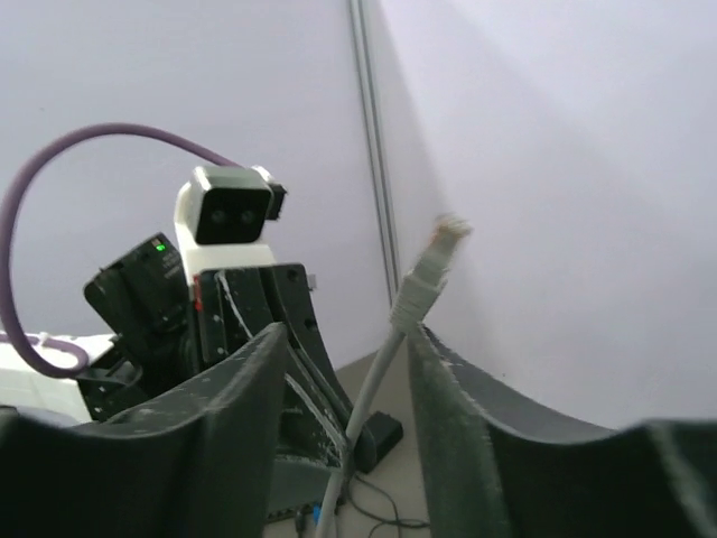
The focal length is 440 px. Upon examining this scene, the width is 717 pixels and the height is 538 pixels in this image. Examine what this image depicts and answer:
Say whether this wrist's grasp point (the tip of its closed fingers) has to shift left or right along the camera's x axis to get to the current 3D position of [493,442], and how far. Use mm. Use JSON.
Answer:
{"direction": "right", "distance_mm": 23}

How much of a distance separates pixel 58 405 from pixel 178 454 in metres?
0.38

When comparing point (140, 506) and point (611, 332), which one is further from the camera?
point (611, 332)

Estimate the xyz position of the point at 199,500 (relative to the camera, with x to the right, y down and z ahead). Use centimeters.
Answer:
(-2.4, 3.4, 6.5)

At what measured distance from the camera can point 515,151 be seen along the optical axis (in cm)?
66.2

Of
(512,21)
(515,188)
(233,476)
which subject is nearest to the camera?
(233,476)

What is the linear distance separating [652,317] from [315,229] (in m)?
0.64

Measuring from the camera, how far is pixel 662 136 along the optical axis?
48.4 cm

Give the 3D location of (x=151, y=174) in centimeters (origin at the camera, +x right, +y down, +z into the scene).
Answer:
(-36.8, -17.6, 77.8)

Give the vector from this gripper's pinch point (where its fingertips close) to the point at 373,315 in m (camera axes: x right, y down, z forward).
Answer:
(0.042, 0.088, 0.969)

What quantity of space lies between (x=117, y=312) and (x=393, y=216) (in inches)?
30.84

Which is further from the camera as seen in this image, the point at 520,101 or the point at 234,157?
the point at 234,157

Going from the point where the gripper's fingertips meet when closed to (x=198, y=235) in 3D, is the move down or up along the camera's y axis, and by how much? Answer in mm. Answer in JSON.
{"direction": "up", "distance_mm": 41}

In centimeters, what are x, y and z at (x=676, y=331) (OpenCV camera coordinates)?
(39.4, 7.2, 53.8)

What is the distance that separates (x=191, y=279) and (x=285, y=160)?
0.68 m

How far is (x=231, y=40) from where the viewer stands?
77.7cm

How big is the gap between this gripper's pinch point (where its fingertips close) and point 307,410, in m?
0.07

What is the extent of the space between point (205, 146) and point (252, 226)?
0.62m

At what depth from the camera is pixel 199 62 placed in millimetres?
764

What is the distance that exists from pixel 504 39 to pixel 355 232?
0.51m

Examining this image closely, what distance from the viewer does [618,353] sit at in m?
0.62

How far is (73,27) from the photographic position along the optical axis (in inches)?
26.45

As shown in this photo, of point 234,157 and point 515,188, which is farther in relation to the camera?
point 234,157

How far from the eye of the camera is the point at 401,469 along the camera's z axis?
0.74m

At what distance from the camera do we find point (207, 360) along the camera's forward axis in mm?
230

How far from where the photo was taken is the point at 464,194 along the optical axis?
31.15 inches

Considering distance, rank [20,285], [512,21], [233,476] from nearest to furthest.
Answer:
[233,476] → [512,21] → [20,285]
